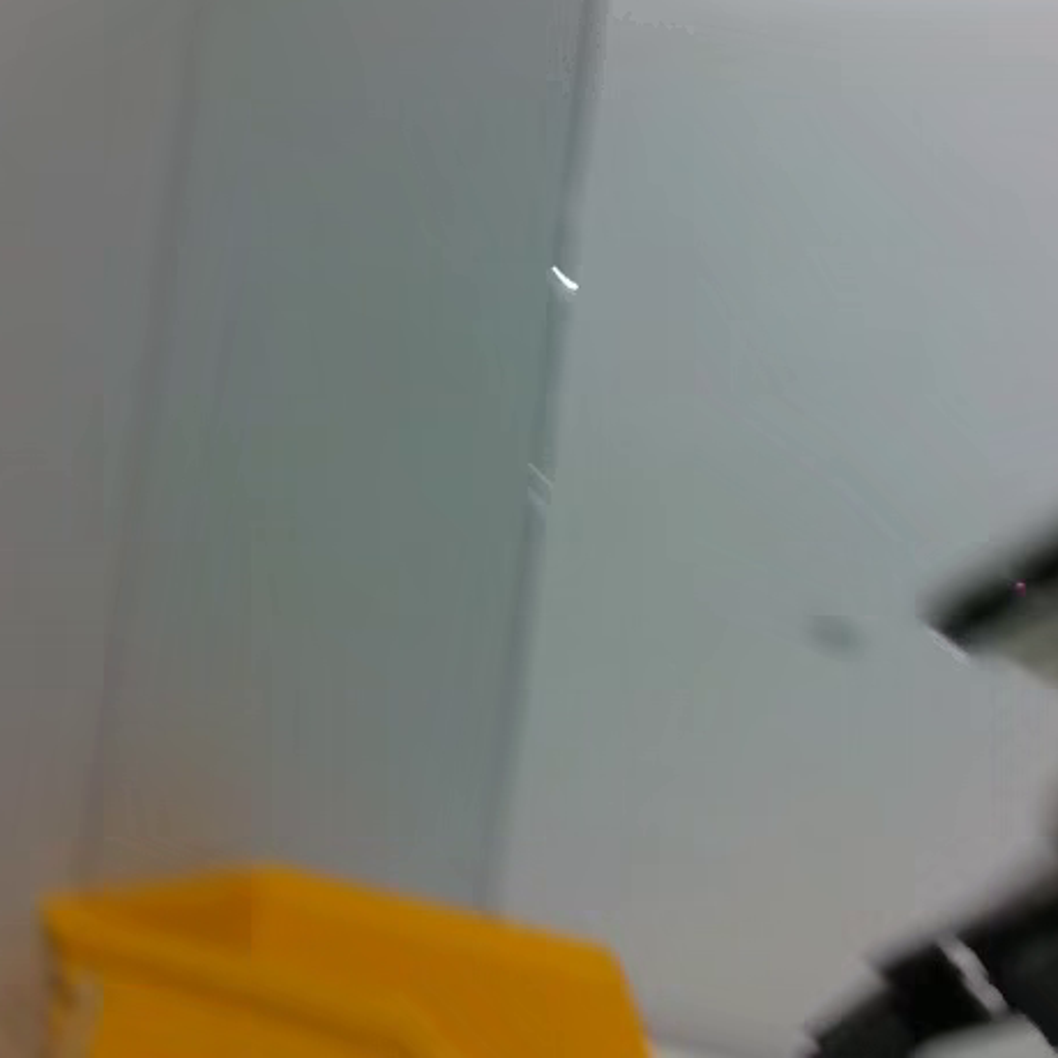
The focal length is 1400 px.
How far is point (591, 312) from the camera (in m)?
0.931
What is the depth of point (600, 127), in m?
0.942
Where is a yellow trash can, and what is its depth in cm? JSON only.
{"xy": [314, 936], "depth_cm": 64.1}
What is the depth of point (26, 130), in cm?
51.2
